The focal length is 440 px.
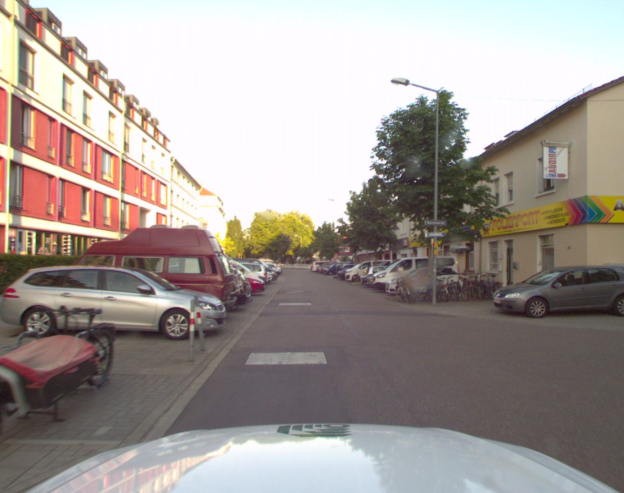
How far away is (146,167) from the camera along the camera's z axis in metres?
44.3

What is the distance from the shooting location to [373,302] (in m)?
18.8

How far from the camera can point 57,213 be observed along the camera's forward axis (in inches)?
1108

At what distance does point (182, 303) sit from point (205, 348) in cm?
133

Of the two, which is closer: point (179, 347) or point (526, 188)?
point (179, 347)

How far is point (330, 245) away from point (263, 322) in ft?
198

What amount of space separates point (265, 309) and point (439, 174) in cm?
969

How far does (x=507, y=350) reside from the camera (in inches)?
321

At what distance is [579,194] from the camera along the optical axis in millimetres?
17569

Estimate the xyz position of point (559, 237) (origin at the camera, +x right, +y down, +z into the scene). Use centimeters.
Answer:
(1043, -36, 1889)

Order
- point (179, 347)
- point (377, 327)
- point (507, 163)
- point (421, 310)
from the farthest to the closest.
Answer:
point (507, 163)
point (421, 310)
point (377, 327)
point (179, 347)

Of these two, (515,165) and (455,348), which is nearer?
(455,348)

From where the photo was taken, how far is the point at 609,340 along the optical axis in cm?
936

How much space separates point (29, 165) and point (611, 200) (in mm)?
28772

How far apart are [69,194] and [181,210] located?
2946cm

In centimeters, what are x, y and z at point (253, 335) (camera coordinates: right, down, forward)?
(-131, 198, 994)

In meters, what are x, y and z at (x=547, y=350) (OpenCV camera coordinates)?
(4.32, 1.90, 8.20)

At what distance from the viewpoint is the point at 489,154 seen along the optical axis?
82.6 ft

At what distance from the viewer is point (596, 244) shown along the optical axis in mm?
16979

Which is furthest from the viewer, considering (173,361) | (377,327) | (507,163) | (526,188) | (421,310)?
(507,163)

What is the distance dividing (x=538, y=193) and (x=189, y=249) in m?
16.5

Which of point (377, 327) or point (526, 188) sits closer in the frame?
point (377, 327)

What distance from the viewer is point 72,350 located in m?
4.45
